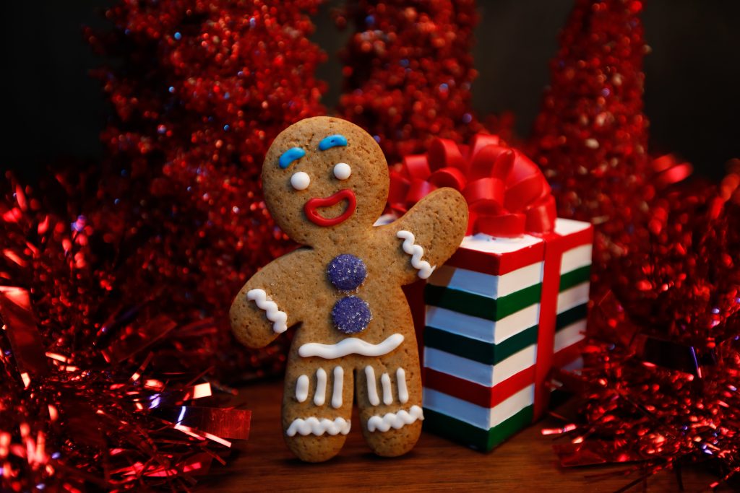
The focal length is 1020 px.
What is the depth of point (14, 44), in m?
0.493
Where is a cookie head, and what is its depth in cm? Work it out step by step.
Pixel: (324, 179)
Edge pixels: (267, 201), (383, 156)
Apparent size = √((383 − 267)² + (201 − 156)²) = 124 px
True size ≈ 5.1 cm
Distance = focal length × true size ÷ apparent size = 1020 × 5.1 ÷ 124 = 42.0 cm
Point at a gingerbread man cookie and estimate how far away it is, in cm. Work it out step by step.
Pixel: (345, 288)
Edge pixels: (340, 120), (340, 448)
Apparent size = 448 − 120 = 328 px
True size ≈ 13.7 cm
Distance = focal length × true size ÷ apparent size = 1020 × 13.7 ÷ 328 = 42.6 cm
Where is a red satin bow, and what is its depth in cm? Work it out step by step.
Pixel: (481, 185)
Edge pixels: (391, 172), (553, 203)
Apparent size = √((553 − 391)² + (203 − 172)²) = 165 px
True size ≈ 7.6 cm
Distance = focal length × true size ÷ apparent size = 1020 × 7.6 ÷ 165 = 47.0 cm
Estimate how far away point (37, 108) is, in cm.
50.1
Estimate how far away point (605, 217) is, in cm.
53.2
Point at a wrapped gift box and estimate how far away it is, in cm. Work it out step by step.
Pixel: (494, 291)
Edge pixels: (492, 136), (498, 442)
Apparent size = √((498 − 492)² + (442 − 136)²) = 306 px
True size ≈ 13.8 cm
Distance = focal length × true size ÷ apparent size = 1020 × 13.8 ÷ 306 = 46.0 cm
